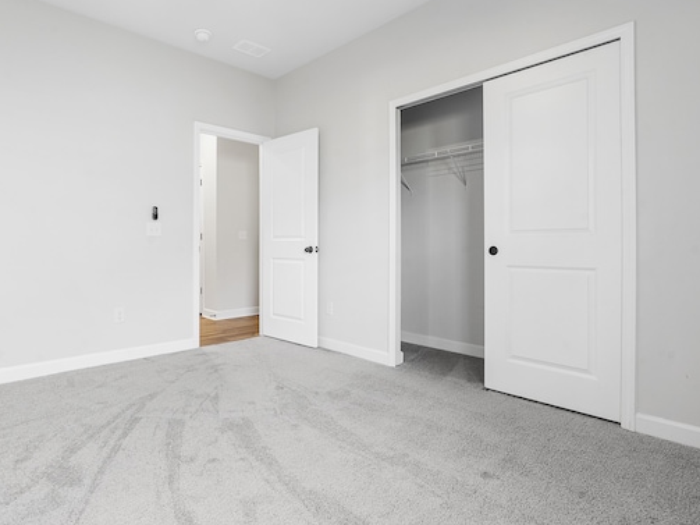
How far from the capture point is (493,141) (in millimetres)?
2790

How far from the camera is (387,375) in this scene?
10.3 ft

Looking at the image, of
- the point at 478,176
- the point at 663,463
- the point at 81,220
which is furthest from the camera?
the point at 478,176

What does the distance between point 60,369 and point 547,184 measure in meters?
3.70

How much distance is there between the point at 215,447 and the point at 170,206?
7.97 feet

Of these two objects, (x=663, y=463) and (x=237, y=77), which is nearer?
(x=663, y=463)

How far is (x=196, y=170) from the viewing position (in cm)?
376

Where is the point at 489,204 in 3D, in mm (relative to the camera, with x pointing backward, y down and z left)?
(-2832, -401, -935)

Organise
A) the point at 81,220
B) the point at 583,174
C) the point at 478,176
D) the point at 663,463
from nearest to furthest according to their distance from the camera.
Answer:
the point at 663,463 < the point at 583,174 < the point at 81,220 < the point at 478,176

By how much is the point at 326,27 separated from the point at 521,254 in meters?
2.45

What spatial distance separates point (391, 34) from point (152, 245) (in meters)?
2.75

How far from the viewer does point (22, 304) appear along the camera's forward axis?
2.80 meters

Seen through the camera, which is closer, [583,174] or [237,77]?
[583,174]

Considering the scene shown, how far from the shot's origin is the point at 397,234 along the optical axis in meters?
3.37

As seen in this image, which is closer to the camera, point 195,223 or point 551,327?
point 551,327

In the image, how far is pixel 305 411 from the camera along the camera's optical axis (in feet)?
7.77

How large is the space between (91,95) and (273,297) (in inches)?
96.6

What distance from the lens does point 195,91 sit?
12.4 ft

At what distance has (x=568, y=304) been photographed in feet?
8.32

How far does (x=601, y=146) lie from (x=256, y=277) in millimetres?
4592

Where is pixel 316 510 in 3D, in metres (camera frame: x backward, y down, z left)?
(-1.48, 0.90, 0.13)

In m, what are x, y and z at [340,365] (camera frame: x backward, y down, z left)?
(-3.34, 0.84, 0.09)

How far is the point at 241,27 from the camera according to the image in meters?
3.35
